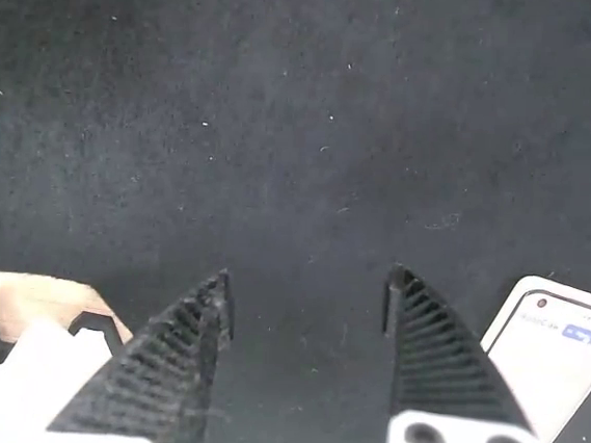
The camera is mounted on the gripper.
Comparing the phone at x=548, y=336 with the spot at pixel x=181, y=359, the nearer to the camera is the spot at pixel x=181, y=359.
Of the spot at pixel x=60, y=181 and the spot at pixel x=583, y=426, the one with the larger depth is the spot at pixel x=583, y=426.
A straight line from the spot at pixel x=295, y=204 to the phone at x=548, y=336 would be 148mm long.
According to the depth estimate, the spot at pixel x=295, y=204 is 208mm from the camera.
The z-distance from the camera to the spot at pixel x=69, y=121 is 181mm.
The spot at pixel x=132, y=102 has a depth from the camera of 182mm.
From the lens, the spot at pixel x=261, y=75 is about 186mm away.
